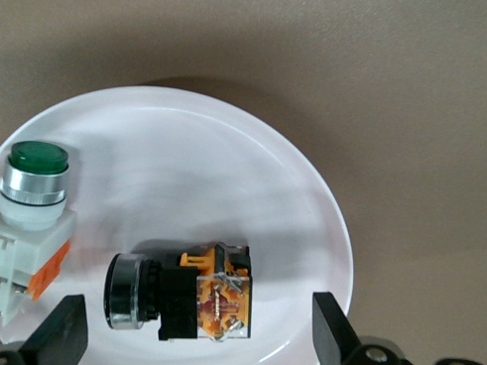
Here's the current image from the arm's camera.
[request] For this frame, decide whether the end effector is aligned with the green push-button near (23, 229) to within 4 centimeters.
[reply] no
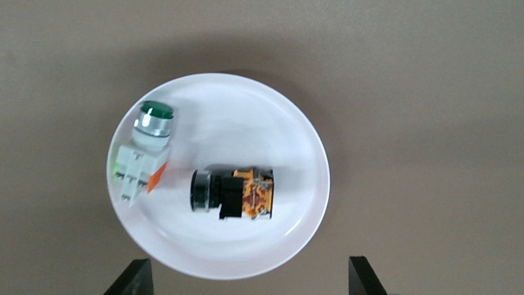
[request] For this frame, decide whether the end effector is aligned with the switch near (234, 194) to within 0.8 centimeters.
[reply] no
